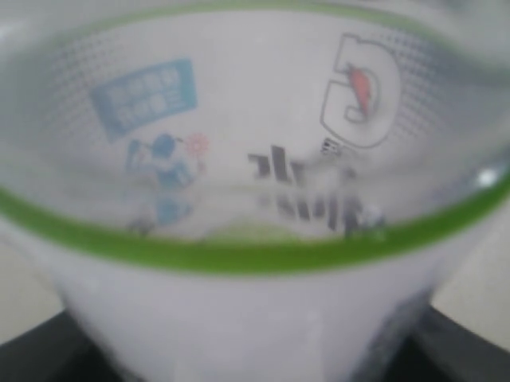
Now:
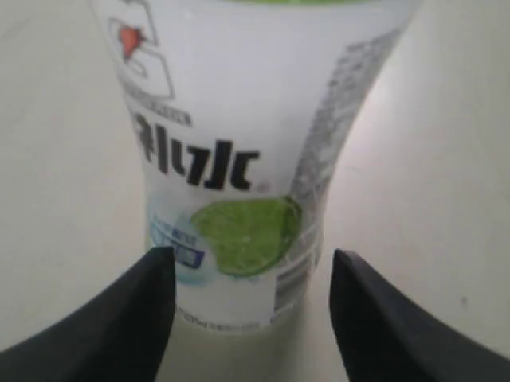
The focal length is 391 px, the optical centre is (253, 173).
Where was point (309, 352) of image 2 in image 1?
out of view
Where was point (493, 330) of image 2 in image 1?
out of view
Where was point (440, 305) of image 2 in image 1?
out of view
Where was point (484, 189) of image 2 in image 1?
out of view
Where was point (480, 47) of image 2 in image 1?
out of view
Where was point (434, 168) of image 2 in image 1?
out of view
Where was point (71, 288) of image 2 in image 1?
out of view
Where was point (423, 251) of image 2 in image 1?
out of view
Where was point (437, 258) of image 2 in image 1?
out of view
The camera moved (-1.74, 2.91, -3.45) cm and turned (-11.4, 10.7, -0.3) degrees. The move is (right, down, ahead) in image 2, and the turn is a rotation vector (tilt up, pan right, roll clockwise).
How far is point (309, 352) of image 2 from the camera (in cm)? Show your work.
Same point in image 1: out of view, so can't triangulate
Depth ≈ 16.1 cm
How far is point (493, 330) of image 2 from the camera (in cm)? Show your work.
Same point in image 1: out of view, so can't triangulate
Depth ≈ 17.0 cm
